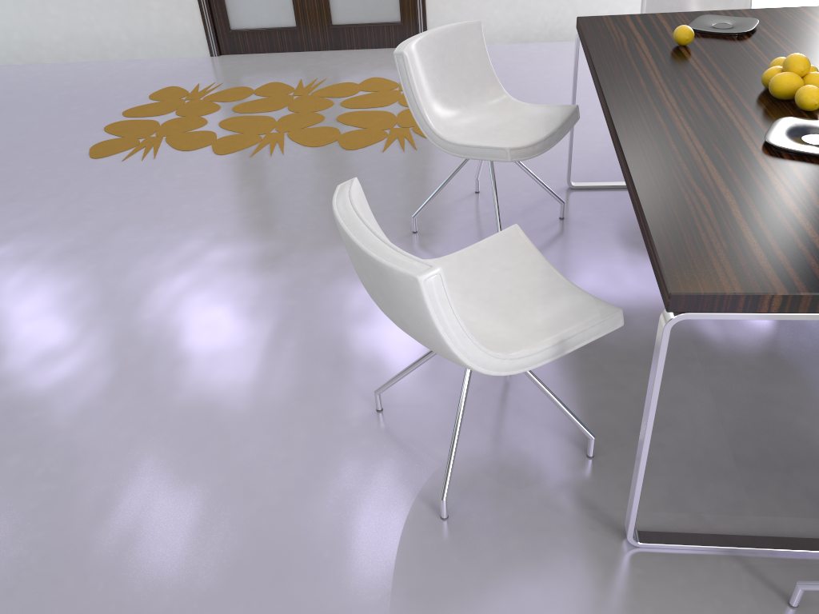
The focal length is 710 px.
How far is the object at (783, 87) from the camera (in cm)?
206.2
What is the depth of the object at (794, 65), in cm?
207.7
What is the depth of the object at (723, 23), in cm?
270.7
